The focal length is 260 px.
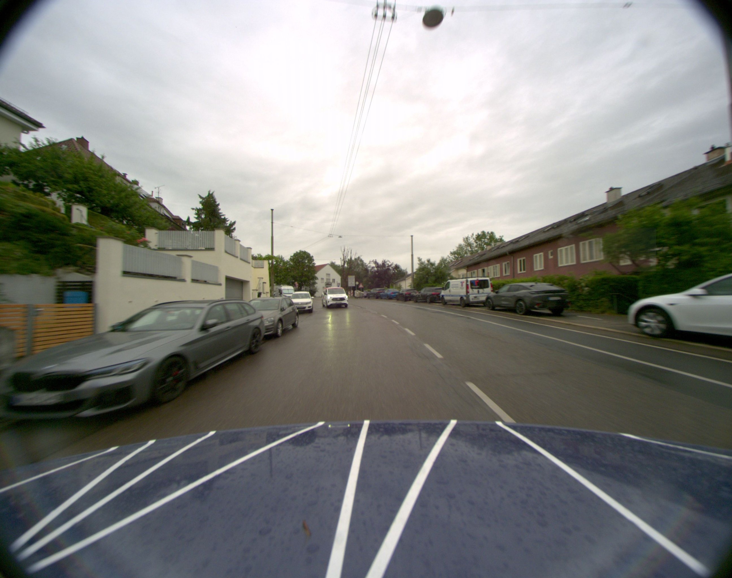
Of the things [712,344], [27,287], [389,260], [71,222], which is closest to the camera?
[712,344]

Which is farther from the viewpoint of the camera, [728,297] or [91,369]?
[728,297]

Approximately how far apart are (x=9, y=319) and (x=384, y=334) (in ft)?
28.8

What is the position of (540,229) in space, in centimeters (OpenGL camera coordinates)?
(1849, 665, -2747)

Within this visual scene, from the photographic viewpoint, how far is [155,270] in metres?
8.65

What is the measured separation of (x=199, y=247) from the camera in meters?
12.8

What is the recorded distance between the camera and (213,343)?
4994 mm

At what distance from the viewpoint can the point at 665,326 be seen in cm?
606

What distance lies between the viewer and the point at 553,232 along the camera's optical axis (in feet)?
69.4

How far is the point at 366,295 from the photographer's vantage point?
44.2 meters

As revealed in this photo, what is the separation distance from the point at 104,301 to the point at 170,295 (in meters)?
2.29

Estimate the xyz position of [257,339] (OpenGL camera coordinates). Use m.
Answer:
(-3.01, -1.31, -7.02)

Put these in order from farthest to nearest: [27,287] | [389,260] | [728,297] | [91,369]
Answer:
[389,260] → [27,287] → [728,297] → [91,369]

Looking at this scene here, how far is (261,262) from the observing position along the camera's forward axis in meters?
25.5

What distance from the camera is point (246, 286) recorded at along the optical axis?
56.3 ft

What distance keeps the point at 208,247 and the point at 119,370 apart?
11111mm

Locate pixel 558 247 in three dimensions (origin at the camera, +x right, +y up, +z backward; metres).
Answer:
(15.37, 3.53, -20.69)

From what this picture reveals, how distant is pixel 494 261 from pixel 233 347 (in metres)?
30.9

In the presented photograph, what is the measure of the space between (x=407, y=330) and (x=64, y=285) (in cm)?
1019

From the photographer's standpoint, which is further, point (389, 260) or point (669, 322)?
point (389, 260)

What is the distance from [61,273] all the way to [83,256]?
0.67m

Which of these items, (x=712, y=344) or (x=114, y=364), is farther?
(x=712, y=344)

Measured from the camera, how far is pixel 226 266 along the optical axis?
13488 millimetres
